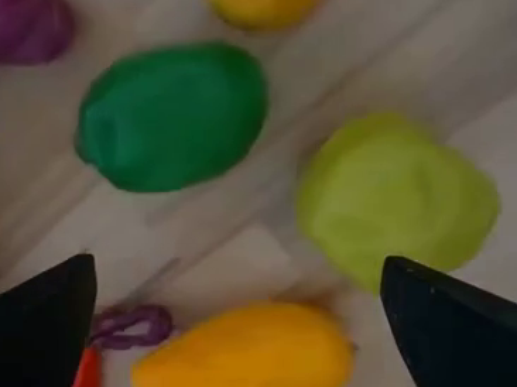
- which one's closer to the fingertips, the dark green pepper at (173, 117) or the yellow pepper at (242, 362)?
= dark green pepper
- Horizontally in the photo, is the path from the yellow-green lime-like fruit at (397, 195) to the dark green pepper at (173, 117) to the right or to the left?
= left
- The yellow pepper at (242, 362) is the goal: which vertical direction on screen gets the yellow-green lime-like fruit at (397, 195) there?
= down
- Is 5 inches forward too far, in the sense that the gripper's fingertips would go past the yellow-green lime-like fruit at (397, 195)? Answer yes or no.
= yes
